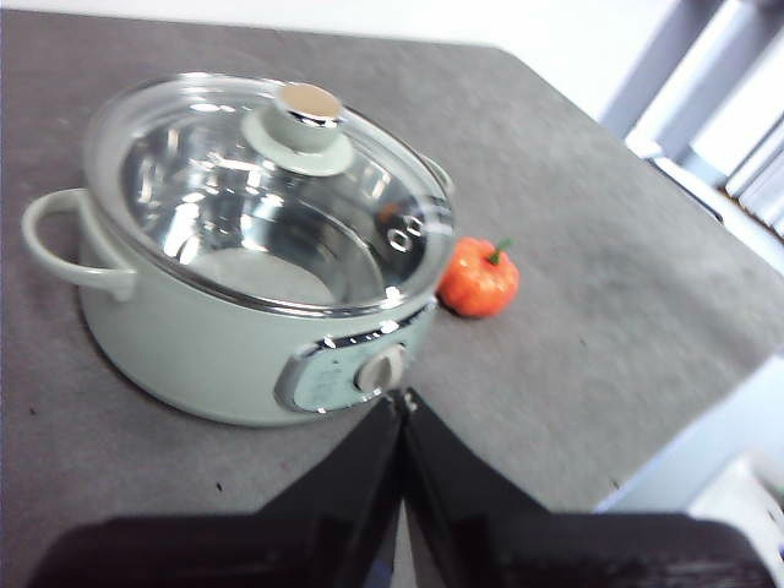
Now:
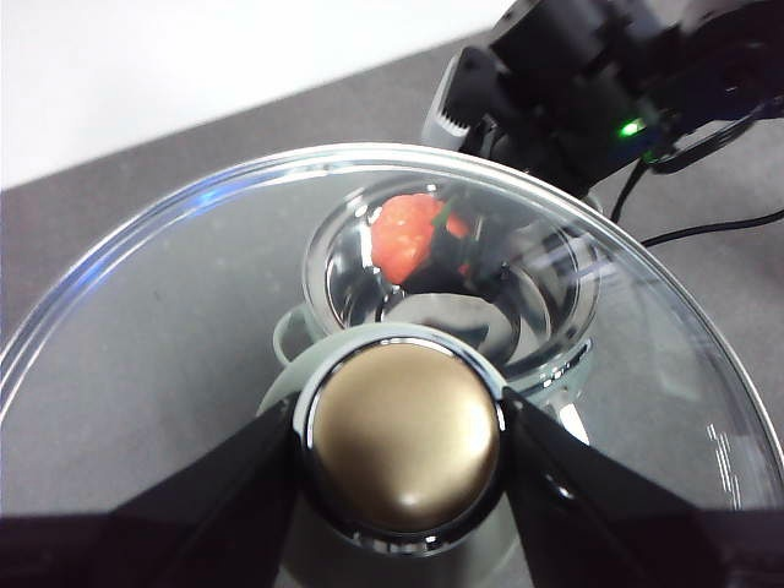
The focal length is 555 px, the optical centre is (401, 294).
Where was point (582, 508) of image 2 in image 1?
on the gripper
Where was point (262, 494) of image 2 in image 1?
on the gripper
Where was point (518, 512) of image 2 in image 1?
on the gripper
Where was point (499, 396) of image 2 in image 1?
moved
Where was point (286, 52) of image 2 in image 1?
out of view
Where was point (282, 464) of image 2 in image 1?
on the gripper
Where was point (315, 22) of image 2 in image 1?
out of view
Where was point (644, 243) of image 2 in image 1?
hidden
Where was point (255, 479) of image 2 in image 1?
on the gripper
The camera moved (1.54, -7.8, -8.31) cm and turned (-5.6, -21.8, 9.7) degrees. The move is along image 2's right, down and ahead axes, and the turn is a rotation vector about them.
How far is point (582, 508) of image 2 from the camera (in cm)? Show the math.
In image 1: it moves with the camera, so can't triangulate
Depth by eye ≈ 8.2 cm
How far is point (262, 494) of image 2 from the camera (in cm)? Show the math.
In image 1: it moves with the camera, so can't triangulate
Depth by eye ≈ 9.6 cm
